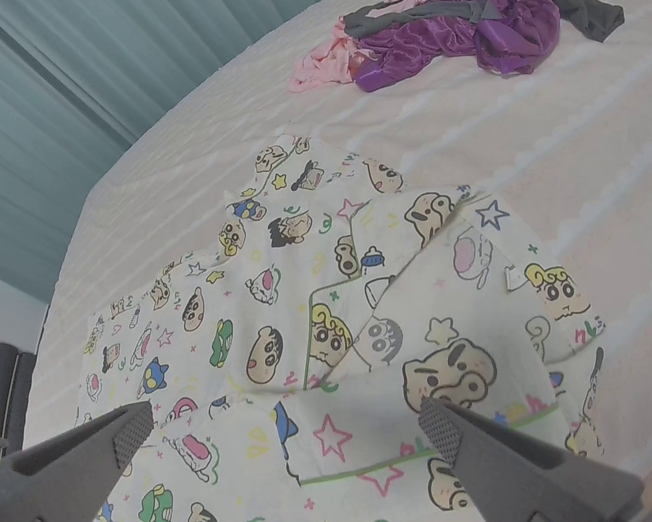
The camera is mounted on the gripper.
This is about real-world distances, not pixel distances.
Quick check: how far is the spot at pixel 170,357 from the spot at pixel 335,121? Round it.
38cm
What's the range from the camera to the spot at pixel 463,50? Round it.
34cm
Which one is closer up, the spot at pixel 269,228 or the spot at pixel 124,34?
the spot at pixel 269,228
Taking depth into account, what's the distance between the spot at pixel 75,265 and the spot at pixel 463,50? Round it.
105cm
